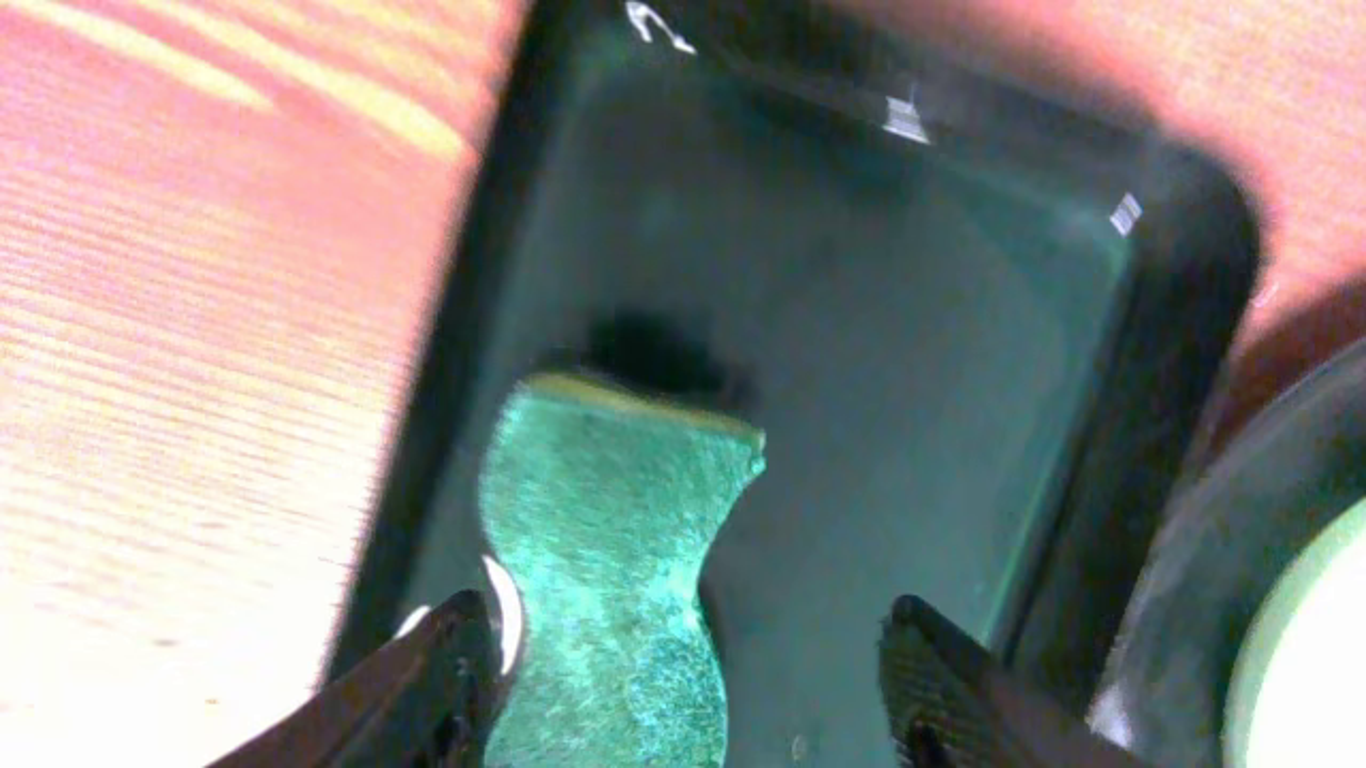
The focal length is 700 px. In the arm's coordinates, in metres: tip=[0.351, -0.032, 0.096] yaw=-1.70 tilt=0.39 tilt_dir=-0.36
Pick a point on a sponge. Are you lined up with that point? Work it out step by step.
Sponge: pixel (609, 536)
Going straight down, the gripper lands at: (655, 500)
Gap right in the image ≈ -0.011 m
Gap up in the image ≈ -0.008 m
Image right, in the arm's axes = (cos(yaw), sin(yaw)) = (cos(-1.70), sin(-1.70)) = (-0.129, -0.992)
Image up, in the arm's axes = (-sin(yaw), cos(yaw)) = (0.992, -0.129)
Move = gap right × image right + gap up × image up = -0.011 × (-0.129, -0.992) + (-0.008) × (0.992, -0.129) = (-0.007, 0.012) m
Goal = tip + move = (0.351, -0.032) + (-0.007, 0.012) = (0.344, -0.020) m
Distance to move = √((-0.007)² + 0.012²) = 0.014 m
Lined up (within 0.02 m)? 0.014 < 0.02, so yes
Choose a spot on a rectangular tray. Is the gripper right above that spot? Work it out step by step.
Rectangular tray: pixel (897, 344)
Going straight down, the gripper lands at: (655, 500)
Gap right in the image ≈ 0.072 m
Gap up in the image ≈ 0.038 m
Image right, in the arm's axes = (cos(yaw), sin(yaw)) = (cos(-1.70), sin(-1.70)) = (-0.129, -0.992)
Image up, in the arm's axes = (-sin(yaw), cos(yaw)) = (0.992, -0.129)
Move = gap right × image right + gap up × image up = 0.072 × (-0.129, -0.992) + 0.038 × (0.992, -0.129) = (0.028, -0.076) m
Goal = tip + move = (0.351, -0.032) + (0.028, -0.076) = (0.379, -0.108) m
Distance to move = √(0.028² + (-0.076)²) = 0.081 m
Lined up (within 0.02 m)? 0.081 ≥ 0.02, so no
